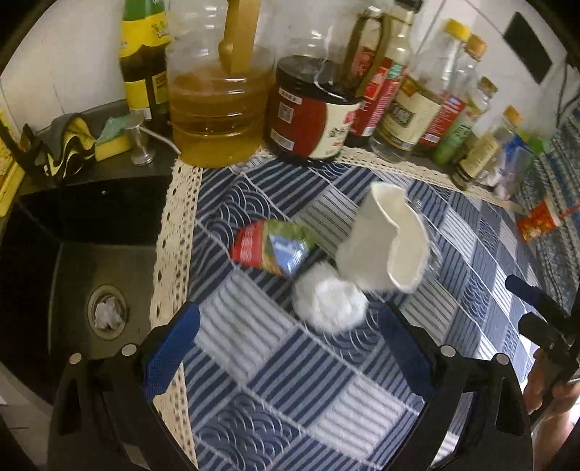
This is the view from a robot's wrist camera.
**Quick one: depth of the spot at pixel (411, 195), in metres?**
0.283

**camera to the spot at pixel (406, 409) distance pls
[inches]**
6.3

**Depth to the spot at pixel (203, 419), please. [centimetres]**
13.2

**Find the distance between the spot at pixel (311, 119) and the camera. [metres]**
0.199

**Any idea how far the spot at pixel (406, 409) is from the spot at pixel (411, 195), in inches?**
10.9

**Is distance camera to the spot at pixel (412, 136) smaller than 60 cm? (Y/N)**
Y

